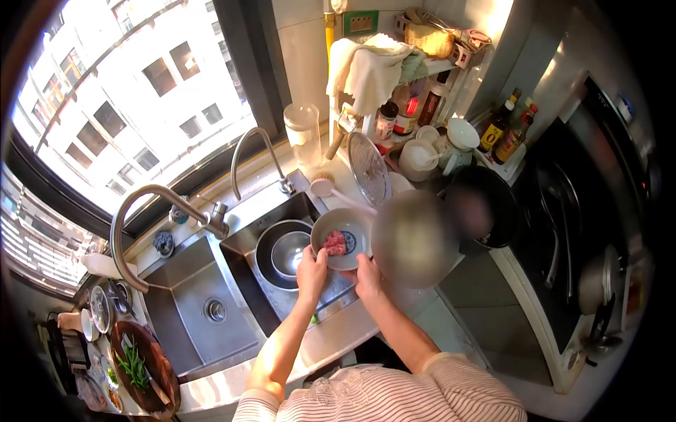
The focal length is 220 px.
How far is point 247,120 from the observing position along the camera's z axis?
2.606 feet

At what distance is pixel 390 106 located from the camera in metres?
0.567

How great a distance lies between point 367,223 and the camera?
0.526 metres

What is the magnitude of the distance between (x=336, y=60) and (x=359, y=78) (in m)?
0.073

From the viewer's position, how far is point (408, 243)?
0.512 metres

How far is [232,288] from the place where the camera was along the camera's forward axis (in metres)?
0.509

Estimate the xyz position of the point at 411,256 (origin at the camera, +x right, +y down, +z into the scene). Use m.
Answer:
(0.197, 0.131, 0.498)

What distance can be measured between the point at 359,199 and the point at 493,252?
0.467 metres

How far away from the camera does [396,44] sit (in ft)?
1.130

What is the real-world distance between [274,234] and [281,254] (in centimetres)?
7.0

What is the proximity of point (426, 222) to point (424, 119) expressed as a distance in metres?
0.376

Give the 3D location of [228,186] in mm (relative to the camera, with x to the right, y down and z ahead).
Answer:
(-314, -52, 612)

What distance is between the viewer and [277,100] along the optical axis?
51.5cm

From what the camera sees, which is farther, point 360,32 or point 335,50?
point 360,32

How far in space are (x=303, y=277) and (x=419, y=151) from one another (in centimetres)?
47.3

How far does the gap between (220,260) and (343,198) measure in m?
0.392

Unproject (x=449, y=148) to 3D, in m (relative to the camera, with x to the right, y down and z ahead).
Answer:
(0.340, -0.159, 0.546)

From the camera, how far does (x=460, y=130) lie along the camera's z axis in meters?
0.516

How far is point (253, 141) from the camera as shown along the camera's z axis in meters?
0.637
